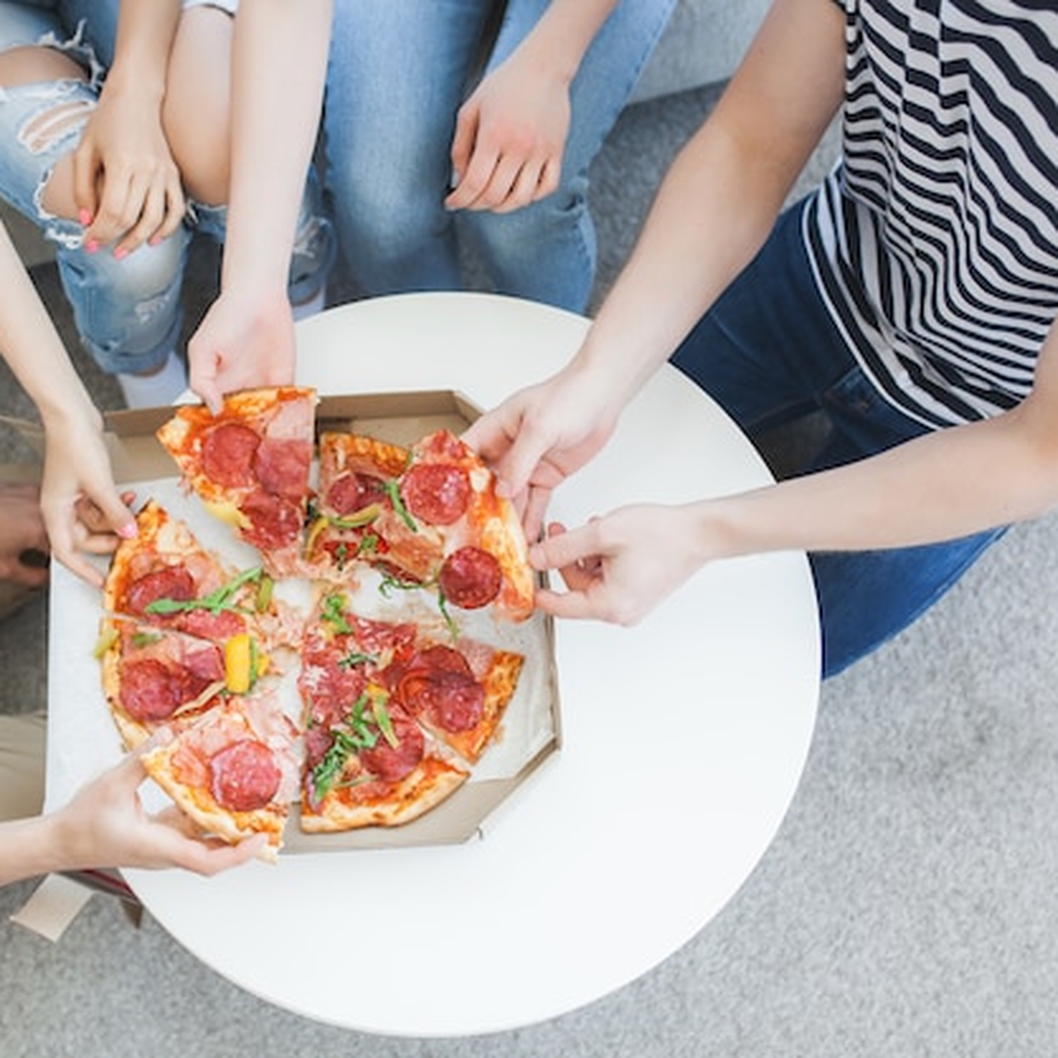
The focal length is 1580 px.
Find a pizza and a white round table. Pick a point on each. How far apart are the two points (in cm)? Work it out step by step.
Pizza: at (315, 622), depth ≈ 113.4 cm
White round table: at (617, 762), depth ≈ 108.3 cm
Gap across the image ≈ 23.1 cm
Depth gap = 113.4 - 108.3 = 5.1 cm
Total distance = sqrt(gap across the image^2 + depth gap^2) = sqrt(23.1^2 + 5.1^2) = 23.7 cm
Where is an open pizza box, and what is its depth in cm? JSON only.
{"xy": [156, 478], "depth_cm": 117.7}
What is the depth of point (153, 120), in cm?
124.8
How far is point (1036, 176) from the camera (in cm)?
90.7
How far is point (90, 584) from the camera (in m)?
1.15
